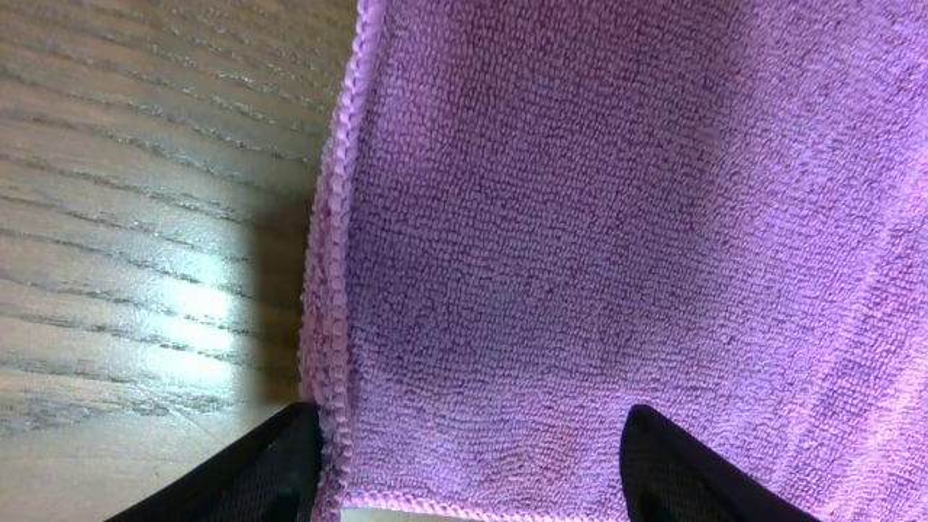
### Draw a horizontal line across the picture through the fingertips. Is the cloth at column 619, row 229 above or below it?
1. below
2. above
2. above

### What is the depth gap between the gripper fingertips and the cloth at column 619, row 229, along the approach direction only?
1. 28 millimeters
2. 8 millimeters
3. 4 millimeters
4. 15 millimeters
1. 28 millimeters

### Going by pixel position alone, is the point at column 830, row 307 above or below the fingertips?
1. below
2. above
2. above

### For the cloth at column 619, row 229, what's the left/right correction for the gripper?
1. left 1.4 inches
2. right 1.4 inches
2. right 1.4 inches

